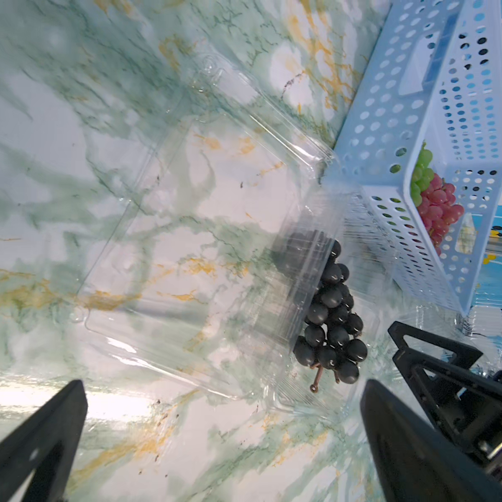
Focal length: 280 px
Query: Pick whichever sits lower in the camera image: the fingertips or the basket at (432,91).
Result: the fingertips
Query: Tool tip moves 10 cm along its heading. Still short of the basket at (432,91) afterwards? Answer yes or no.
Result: yes
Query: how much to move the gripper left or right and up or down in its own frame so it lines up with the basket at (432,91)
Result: 171 mm right, then 83 mm up
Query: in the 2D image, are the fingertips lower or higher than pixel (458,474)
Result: higher
